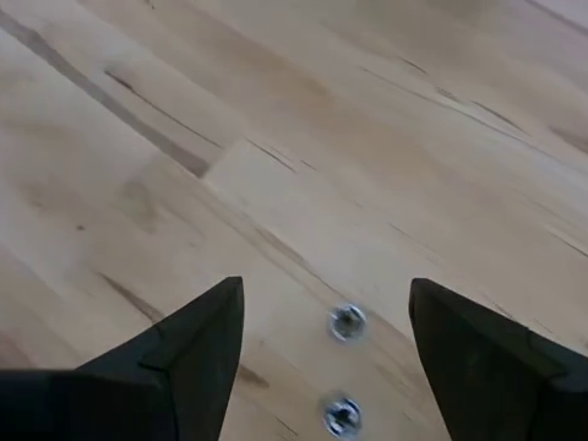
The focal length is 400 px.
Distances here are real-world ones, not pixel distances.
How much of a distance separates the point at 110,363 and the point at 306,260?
0.14m

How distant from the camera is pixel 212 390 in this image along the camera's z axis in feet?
0.25

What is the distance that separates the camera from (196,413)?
0.07 meters

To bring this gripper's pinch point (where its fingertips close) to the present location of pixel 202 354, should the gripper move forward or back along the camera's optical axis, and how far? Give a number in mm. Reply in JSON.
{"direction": "back", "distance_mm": 40}

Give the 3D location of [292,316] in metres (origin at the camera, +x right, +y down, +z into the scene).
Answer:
(-0.001, 0.046, 0.189)

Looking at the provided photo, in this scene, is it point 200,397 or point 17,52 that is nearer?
point 200,397

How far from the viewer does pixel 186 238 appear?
202mm

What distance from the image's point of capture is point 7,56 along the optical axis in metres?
0.24

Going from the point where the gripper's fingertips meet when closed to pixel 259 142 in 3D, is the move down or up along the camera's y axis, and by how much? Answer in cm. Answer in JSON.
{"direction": "up", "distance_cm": 6.2}

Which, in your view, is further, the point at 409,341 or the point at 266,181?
the point at 266,181

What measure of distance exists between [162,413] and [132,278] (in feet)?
0.51

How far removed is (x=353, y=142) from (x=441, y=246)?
7.2 centimetres

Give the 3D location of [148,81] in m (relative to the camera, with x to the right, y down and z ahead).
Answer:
(-0.085, -0.082, 0.231)

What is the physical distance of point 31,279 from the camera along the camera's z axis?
196 mm

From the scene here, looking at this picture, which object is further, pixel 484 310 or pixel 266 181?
pixel 266 181

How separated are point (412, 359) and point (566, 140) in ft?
0.49

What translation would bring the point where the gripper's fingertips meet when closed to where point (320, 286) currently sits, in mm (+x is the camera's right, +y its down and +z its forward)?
(3, 13, 84)

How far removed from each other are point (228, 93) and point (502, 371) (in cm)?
20.3

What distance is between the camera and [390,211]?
0.673ft

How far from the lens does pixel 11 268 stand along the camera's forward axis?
19.7cm

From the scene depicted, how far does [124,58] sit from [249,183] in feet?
0.37

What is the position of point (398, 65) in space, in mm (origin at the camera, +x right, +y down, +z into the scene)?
(62, -91, 233)

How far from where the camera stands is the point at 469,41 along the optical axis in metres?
0.24

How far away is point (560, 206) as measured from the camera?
20.5cm

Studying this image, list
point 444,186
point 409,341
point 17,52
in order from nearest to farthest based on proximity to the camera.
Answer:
point 409,341, point 444,186, point 17,52

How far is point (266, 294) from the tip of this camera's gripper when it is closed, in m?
0.09

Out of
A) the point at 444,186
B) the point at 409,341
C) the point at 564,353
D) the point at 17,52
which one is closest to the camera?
the point at 564,353
